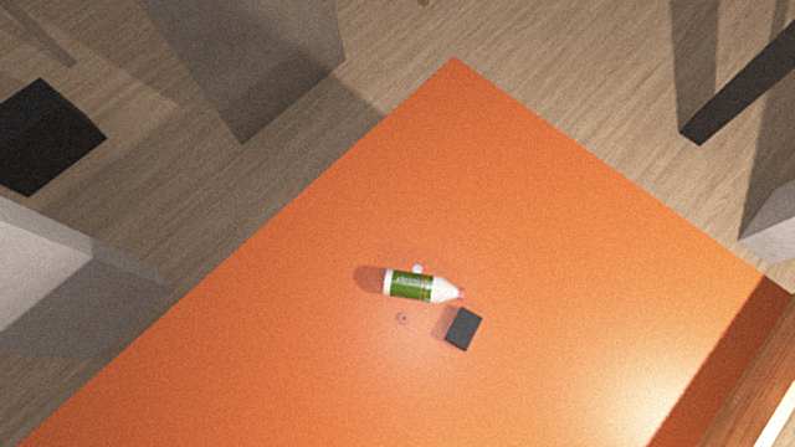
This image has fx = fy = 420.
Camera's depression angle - 69 deg
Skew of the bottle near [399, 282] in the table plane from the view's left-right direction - 10 deg
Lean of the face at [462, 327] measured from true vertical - 90 deg
